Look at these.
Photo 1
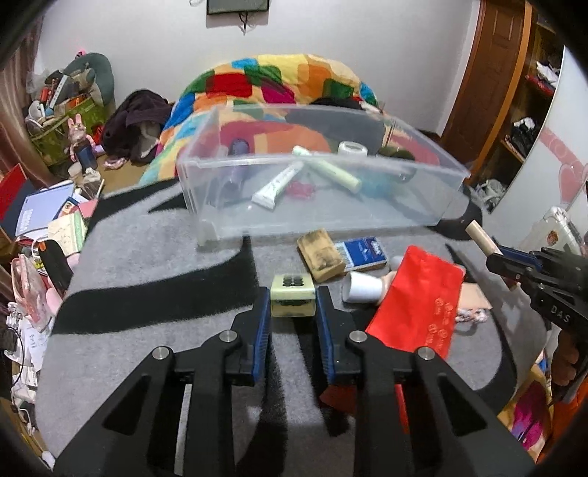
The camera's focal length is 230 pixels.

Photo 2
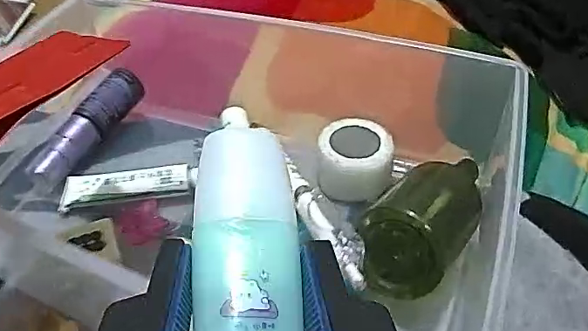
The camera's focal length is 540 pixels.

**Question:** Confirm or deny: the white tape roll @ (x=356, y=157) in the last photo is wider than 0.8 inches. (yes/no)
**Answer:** Yes

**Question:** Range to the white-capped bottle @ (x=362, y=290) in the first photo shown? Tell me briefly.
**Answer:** Maybe 5.4 inches.

